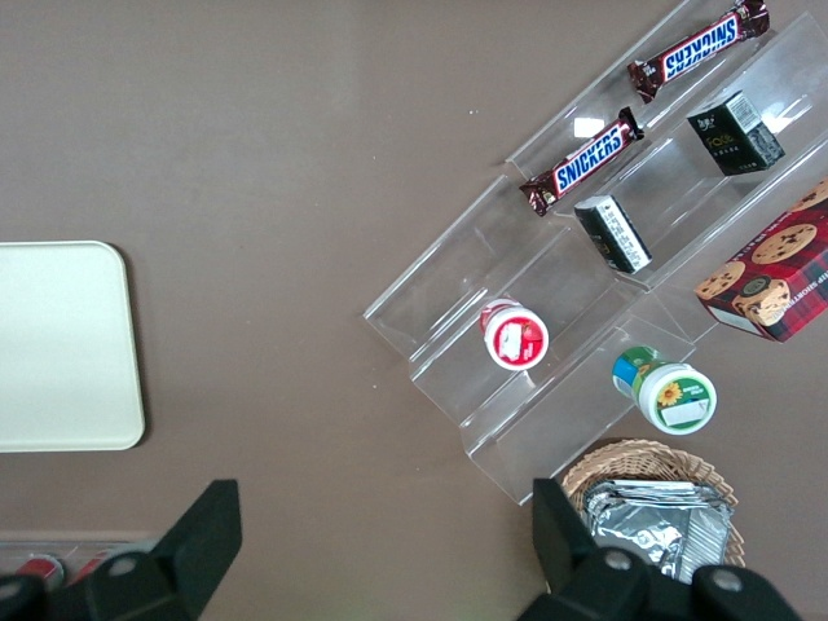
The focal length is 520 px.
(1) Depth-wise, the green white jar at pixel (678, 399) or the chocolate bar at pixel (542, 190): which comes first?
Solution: The green white jar.
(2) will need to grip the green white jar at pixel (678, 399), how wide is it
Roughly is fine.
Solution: 5 centimetres wide.
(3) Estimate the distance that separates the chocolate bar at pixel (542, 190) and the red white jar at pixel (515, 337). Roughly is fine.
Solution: ~17 centimetres
